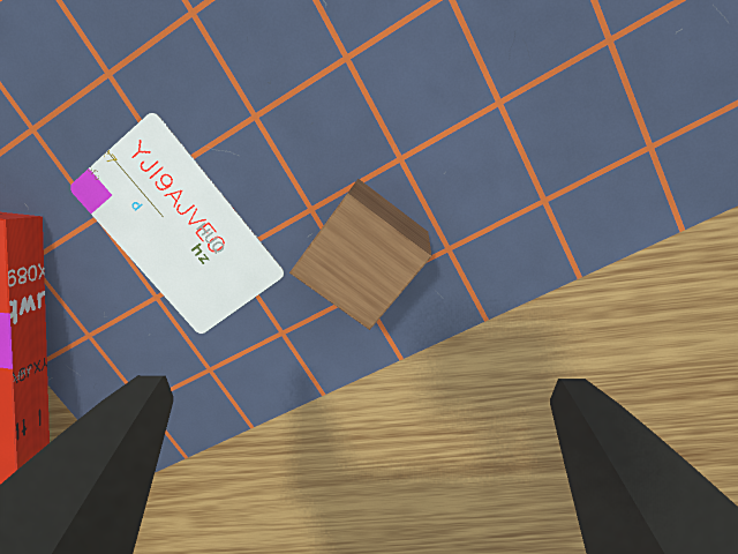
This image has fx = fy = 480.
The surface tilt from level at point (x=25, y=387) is 90°.
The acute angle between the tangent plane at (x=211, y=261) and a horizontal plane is 0°.
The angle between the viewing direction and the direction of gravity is 20°.
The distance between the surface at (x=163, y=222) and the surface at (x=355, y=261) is 9.6 cm.
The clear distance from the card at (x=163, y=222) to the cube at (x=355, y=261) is 1.6 cm.
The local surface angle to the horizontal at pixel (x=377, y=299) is 0°.
